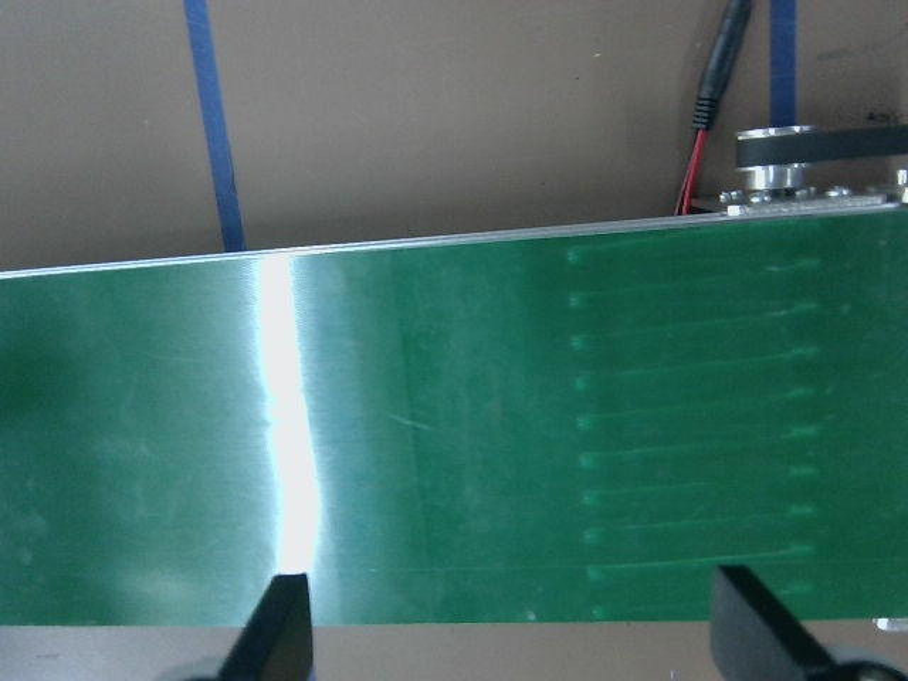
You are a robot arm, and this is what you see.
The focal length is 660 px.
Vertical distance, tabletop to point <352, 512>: 70 mm
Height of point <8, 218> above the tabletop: 0 mm
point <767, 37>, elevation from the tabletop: 0 mm
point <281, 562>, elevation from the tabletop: 71 mm
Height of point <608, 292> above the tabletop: 69 mm
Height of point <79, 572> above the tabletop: 70 mm
